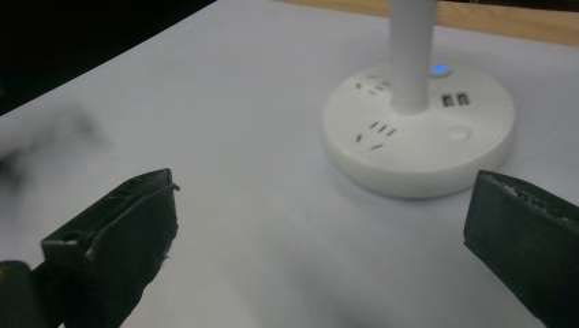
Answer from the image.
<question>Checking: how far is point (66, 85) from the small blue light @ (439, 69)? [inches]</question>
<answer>I'd say 19.7 inches.</answer>
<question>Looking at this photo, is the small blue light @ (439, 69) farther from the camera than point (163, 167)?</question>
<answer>No</answer>
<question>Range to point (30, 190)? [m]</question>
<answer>That's 0.287 metres.</answer>
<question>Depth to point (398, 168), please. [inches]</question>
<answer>Close to 6.4 inches.</answer>
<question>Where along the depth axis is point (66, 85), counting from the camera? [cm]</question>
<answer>Somewhere near 44.2 centimetres.</answer>
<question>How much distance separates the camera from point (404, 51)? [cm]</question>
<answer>It's 15.9 centimetres away.</answer>
